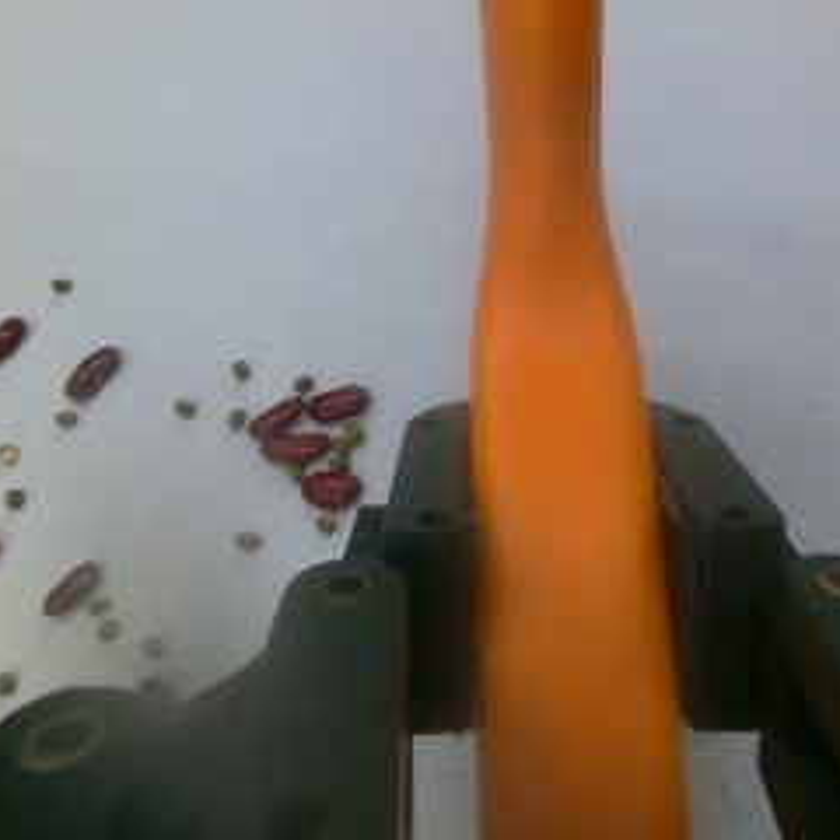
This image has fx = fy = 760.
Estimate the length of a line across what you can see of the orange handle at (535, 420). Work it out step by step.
Real size ~ 1.9 cm
Endpoints: (473, 422), (644, 418)
Apparent size = sqrt((644 - 473)**2 + (422 - 418)**2) = 171 px
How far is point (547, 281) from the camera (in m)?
0.083
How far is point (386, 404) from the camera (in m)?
0.193
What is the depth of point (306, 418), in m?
0.194
